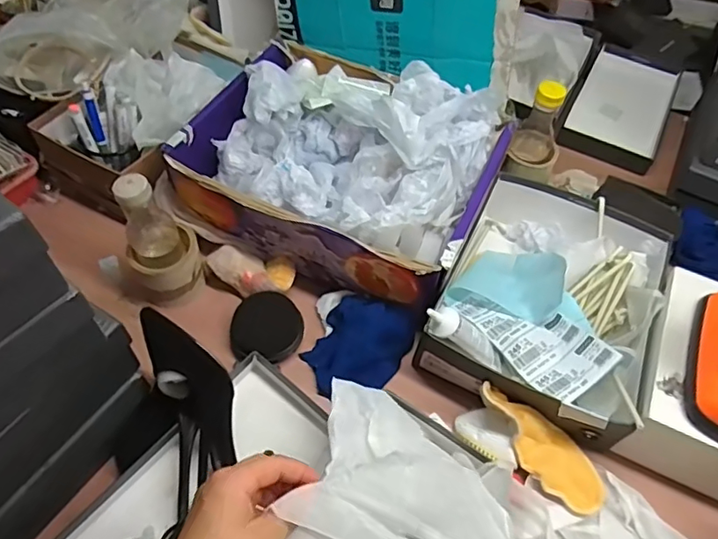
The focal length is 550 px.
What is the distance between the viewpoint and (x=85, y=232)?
0.880 metres

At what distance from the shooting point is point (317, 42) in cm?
86.6

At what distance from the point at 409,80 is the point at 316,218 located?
213mm

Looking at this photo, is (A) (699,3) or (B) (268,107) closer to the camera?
(B) (268,107)

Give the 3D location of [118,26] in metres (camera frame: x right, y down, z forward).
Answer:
(-0.369, -0.371, 0.835)

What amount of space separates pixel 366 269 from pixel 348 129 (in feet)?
0.742

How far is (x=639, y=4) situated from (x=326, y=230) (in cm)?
222.5

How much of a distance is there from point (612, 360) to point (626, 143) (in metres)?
0.493

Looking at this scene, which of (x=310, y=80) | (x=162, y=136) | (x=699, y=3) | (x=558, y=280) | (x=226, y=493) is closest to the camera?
(x=226, y=493)

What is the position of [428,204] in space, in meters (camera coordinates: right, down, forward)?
(0.084, -0.077, 0.652)

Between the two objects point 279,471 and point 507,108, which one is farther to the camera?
point 507,108

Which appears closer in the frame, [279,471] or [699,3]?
[279,471]

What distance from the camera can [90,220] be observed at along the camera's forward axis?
873mm

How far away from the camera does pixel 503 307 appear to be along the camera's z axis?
0.729 meters

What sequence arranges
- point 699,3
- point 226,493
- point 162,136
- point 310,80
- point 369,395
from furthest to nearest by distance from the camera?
point 699,3, point 310,80, point 162,136, point 369,395, point 226,493

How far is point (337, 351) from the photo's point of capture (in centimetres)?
67.8

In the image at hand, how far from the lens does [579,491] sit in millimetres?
609

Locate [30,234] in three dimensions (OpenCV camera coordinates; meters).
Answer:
(-0.225, -0.024, 0.373)

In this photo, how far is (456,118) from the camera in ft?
2.347

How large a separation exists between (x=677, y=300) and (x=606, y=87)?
0.557 metres

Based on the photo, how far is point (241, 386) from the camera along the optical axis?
2.171 feet

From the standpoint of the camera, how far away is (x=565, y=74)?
0.925 metres

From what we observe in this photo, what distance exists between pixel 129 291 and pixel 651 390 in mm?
666
